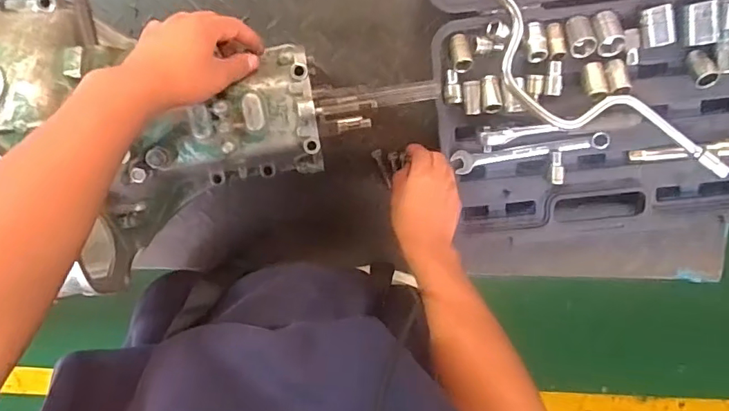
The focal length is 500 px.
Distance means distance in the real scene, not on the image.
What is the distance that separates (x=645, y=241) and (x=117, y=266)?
0.64 m

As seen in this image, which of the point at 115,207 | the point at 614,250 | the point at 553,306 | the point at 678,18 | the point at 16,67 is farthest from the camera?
the point at 553,306

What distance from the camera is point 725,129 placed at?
2.026 feet

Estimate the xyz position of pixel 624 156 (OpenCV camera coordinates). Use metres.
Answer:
(0.330, -0.062, 0.623)

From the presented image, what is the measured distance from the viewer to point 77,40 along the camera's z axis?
45.4 centimetres

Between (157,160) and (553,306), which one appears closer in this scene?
(157,160)

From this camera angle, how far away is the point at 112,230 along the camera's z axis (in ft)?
1.63

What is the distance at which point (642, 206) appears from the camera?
63.5 centimetres

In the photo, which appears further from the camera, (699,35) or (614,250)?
(614,250)

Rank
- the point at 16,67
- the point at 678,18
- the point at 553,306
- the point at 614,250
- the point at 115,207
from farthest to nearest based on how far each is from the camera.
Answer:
the point at 553,306, the point at 614,250, the point at 678,18, the point at 115,207, the point at 16,67

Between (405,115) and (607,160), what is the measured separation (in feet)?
0.87

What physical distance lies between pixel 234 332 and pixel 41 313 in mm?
116

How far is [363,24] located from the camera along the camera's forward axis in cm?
63.1

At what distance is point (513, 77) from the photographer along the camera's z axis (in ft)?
1.90

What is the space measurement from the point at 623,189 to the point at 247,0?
0.54 metres

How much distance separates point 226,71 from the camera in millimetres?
449

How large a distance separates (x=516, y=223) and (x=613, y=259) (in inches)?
6.11

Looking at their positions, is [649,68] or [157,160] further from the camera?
[649,68]

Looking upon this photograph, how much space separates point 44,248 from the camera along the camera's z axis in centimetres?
29.9

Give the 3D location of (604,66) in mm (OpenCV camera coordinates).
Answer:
(292, -169, 593)

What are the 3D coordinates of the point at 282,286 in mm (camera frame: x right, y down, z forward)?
(-81, 80, 498)

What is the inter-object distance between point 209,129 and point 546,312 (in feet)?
4.50

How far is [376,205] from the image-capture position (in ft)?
2.17
